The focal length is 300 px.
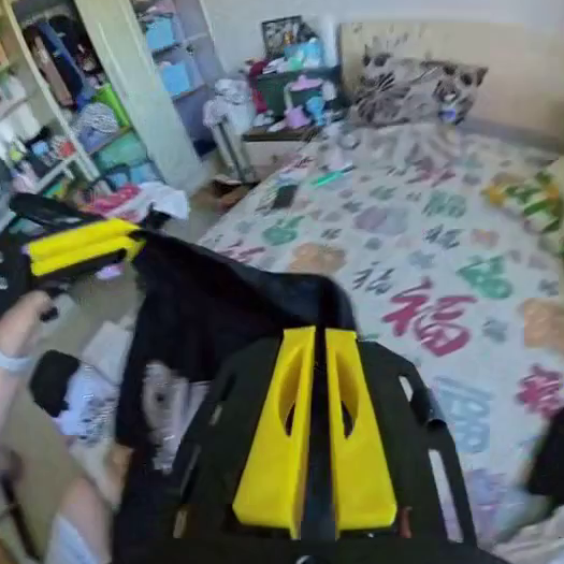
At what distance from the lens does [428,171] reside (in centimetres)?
113.1

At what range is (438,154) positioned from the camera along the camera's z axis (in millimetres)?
1133

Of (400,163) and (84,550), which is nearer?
(84,550)

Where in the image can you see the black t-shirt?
(211, 316)

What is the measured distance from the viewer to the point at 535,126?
3.700 ft

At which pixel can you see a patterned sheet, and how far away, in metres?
(447,268), 0.754 metres

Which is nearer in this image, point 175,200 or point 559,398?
point 559,398

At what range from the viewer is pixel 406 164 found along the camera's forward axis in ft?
3.915

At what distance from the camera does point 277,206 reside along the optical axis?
122.1 centimetres

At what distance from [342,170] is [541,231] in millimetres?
844

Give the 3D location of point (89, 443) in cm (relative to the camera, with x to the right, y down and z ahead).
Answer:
(-57.1, 42.6, 69.5)

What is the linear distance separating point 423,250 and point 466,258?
5.01 inches

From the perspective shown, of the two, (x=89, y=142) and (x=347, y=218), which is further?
(x=89, y=142)

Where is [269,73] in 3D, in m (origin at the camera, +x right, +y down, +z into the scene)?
(-0.114, -1.320, 1.711)

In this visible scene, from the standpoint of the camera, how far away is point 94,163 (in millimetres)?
2069

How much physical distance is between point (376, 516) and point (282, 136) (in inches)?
77.43

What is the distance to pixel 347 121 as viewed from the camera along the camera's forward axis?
1.568m

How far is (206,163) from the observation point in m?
2.804

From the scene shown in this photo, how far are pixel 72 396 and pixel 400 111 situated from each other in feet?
5.767
